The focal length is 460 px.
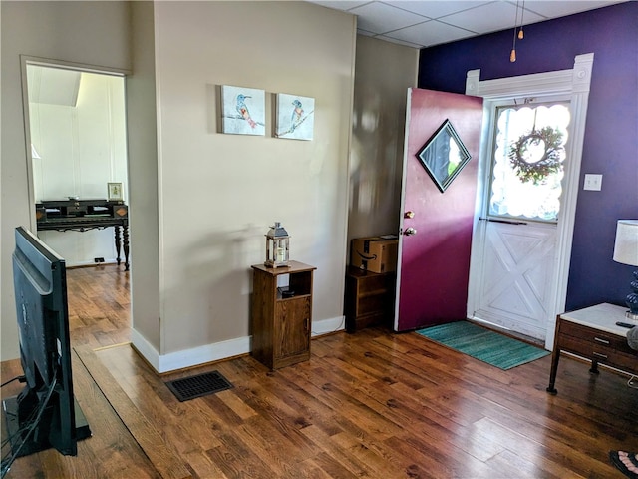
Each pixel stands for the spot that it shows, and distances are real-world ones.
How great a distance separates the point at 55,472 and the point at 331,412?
1.78 m

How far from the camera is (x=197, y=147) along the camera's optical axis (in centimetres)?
302

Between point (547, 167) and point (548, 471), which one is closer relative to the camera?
point (548, 471)

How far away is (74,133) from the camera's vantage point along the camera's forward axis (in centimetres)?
574

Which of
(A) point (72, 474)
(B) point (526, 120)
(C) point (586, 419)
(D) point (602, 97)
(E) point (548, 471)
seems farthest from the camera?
(B) point (526, 120)

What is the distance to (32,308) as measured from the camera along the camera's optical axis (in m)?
1.05

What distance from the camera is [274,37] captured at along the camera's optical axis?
3.25m

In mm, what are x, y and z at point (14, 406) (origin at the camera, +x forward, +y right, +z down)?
(1292, -857, 470)

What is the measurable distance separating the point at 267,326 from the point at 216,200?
3.10 feet

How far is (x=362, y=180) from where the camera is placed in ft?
14.0

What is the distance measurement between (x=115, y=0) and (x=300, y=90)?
1347 mm

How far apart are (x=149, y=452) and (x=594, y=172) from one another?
344 centimetres

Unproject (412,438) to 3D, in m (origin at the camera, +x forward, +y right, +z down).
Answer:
(2.42, 0.49, 1.05)

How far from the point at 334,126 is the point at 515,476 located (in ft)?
8.73

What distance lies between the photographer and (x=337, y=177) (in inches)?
149

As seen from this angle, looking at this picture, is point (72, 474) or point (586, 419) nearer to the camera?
point (72, 474)

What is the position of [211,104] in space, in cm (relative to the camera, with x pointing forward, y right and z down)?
(305, -71, -90)

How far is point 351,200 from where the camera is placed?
13.8 feet

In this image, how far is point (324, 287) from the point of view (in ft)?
12.6

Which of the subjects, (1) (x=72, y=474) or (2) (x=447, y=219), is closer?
(1) (x=72, y=474)

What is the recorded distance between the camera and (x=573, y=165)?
3445 millimetres

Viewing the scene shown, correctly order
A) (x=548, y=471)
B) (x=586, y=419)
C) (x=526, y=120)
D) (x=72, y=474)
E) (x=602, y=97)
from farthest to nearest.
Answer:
(x=526, y=120) > (x=602, y=97) > (x=586, y=419) > (x=548, y=471) > (x=72, y=474)

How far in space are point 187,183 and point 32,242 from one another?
191 cm
